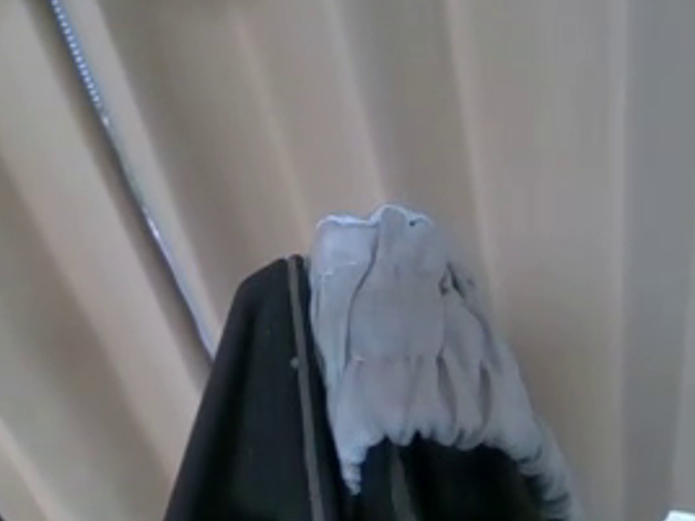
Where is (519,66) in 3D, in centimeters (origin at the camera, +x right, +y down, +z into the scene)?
(13.9, -15.6, 71.8)

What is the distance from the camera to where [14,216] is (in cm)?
76.9

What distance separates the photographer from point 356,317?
0.311ft

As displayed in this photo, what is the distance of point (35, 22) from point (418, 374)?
58.1 cm

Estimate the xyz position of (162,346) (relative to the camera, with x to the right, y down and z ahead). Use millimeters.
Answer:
(-182, 85, 829)

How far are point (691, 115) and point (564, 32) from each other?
157 mm

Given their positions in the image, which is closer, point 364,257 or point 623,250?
point 364,257

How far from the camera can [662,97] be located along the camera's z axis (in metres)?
0.726

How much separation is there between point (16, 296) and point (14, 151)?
0.155 metres

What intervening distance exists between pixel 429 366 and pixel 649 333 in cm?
86.9

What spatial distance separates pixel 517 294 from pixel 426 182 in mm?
182

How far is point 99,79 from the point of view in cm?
62.9

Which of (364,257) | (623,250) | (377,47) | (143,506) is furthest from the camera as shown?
(143,506)

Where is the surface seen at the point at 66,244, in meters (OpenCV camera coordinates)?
(-0.268, -0.015, 0.798)

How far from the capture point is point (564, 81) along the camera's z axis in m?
0.713

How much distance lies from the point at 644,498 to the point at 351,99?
69.3 centimetres

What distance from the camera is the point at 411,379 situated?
8.9 centimetres

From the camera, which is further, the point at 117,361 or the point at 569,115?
the point at 117,361

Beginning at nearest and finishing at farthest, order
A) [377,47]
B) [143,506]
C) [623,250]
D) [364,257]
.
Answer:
[364,257]
[377,47]
[623,250]
[143,506]

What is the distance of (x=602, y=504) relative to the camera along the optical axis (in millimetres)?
1066

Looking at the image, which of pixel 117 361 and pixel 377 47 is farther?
pixel 117 361

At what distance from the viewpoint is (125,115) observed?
648 millimetres

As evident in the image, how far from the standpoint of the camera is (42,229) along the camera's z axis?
79.4cm
